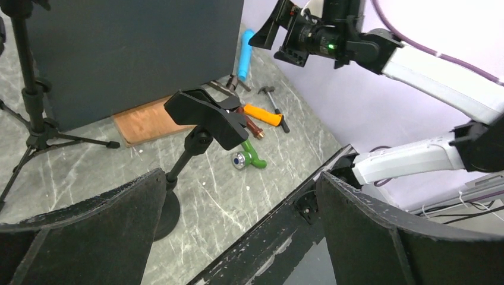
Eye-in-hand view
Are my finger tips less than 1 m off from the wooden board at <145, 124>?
Yes.
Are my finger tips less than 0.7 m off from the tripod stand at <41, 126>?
Yes.
